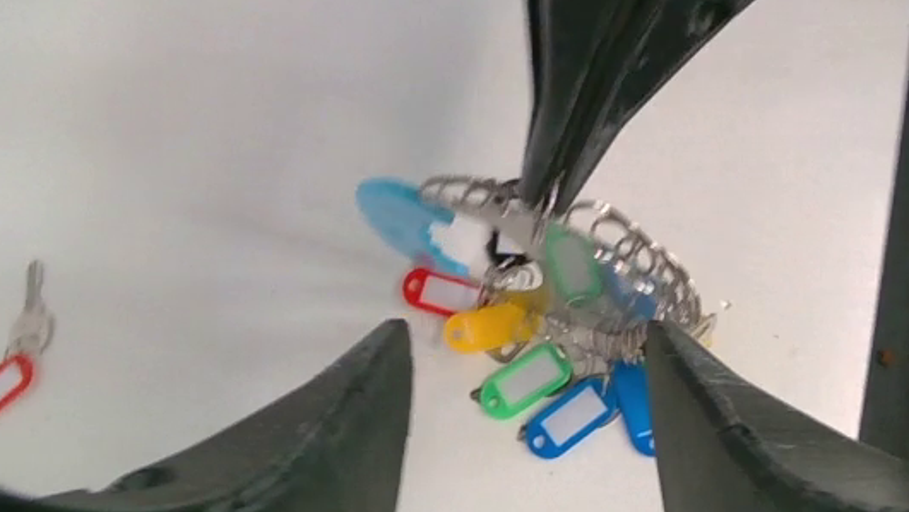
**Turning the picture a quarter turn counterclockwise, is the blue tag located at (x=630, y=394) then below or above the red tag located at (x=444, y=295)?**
above

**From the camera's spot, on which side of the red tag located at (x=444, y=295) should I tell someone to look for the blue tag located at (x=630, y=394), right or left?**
right

